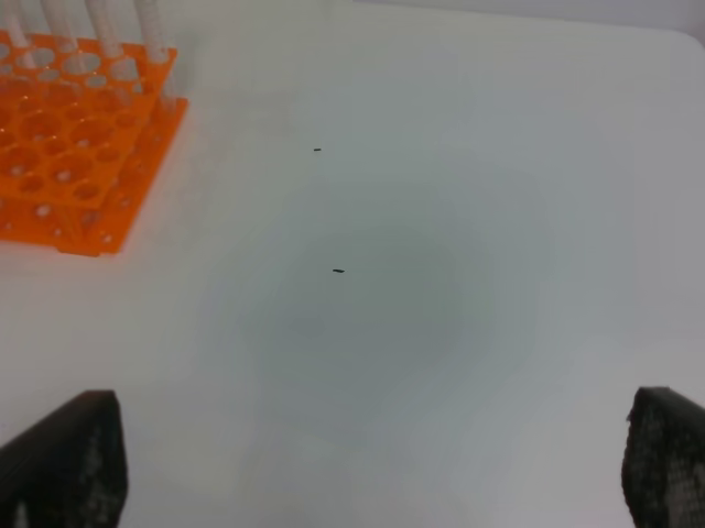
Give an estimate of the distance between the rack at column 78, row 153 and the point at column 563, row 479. 14 inches
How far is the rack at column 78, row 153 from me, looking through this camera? 18 inches
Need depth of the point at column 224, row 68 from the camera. 24 inches
